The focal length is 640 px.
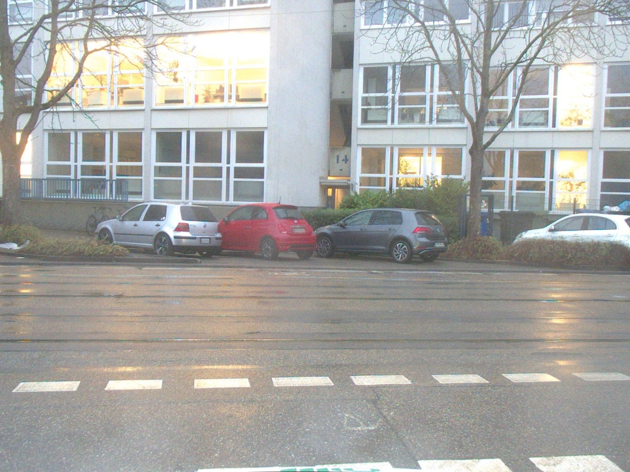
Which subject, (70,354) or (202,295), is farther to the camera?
(202,295)

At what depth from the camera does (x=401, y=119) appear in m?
31.3

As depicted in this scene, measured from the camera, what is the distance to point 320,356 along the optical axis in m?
6.31

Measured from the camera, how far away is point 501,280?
44.4 feet

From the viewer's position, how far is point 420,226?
56.8ft

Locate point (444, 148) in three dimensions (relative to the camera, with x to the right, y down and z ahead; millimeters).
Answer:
(6076, -3934, 30022)

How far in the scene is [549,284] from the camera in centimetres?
1297

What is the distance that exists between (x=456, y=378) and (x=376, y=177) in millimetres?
28759

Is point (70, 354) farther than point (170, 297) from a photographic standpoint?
No

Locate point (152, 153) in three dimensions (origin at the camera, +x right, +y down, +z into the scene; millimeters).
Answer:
(-6829, -3306, 26489)

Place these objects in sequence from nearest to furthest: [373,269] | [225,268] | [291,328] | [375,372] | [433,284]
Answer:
[375,372], [291,328], [433,284], [225,268], [373,269]

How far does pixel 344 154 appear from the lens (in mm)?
32122

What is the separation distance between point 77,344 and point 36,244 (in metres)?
10.5

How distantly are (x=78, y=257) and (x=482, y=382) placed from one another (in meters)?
11.6

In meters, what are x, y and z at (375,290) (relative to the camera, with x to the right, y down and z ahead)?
(1.04, 0.91, 11.07)

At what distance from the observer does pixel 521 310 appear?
30.7 ft

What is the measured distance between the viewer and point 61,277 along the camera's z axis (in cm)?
1195

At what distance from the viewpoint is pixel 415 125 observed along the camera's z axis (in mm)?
30289

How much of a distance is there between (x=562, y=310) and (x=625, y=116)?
82.9 feet

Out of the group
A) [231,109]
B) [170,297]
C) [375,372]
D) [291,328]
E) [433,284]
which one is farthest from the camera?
[231,109]

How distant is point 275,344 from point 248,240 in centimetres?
1098

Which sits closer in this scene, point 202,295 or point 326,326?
point 326,326

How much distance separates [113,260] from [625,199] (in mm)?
19585
